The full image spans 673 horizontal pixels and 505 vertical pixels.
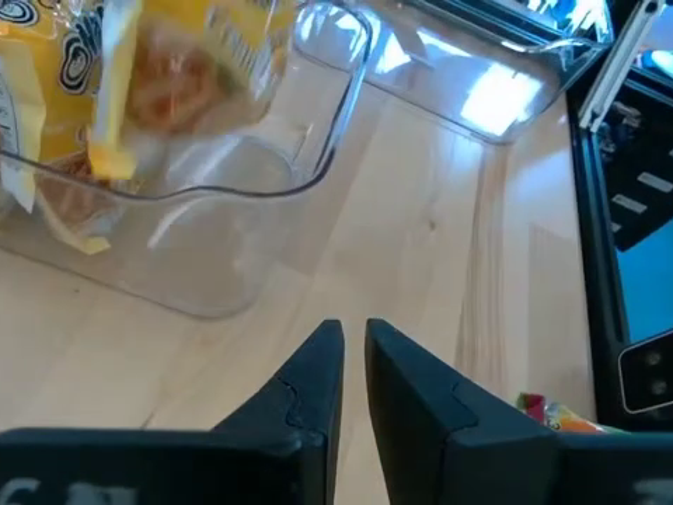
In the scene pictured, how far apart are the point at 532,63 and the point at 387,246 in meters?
0.388

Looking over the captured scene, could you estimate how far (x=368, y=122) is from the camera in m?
0.382

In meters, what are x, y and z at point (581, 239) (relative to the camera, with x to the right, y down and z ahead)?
(0.202, -0.011, 0.388)

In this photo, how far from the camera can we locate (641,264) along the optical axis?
192.1 cm

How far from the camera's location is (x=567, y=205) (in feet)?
1.333

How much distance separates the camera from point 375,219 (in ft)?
1.039

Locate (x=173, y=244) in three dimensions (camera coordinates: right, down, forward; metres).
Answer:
(-0.093, -0.004, 0.251)

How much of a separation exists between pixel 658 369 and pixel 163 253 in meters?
0.285

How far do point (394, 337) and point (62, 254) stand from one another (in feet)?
0.665

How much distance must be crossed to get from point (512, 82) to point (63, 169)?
47.8cm

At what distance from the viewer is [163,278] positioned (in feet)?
0.778

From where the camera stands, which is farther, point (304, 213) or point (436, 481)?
point (304, 213)

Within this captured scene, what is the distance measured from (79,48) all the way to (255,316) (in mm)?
146

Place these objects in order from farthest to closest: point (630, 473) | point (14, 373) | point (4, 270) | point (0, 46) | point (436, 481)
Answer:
point (4, 270) > point (14, 373) > point (0, 46) > point (436, 481) > point (630, 473)

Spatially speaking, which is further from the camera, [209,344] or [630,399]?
[630,399]

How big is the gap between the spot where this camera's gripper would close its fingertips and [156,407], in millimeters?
132

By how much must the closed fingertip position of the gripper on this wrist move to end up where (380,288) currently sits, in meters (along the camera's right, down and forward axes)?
(0.023, 0.002, 0.173)

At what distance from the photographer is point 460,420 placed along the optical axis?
0.062m

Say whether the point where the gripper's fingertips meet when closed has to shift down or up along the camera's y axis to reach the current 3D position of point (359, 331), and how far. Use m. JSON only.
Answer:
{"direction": "down", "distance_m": 0.025}

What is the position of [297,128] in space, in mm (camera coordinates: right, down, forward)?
(-30, -95, 349)

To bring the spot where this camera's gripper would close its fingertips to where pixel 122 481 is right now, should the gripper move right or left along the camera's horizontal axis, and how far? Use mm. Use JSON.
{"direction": "left", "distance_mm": 20}

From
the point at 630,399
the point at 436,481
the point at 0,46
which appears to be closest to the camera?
the point at 436,481

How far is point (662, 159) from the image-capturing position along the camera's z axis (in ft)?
1.965

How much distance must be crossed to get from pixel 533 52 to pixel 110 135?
1.760ft

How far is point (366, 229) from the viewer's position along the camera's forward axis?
12.15 inches

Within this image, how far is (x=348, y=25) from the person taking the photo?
0.471m

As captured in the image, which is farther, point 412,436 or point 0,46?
point 0,46
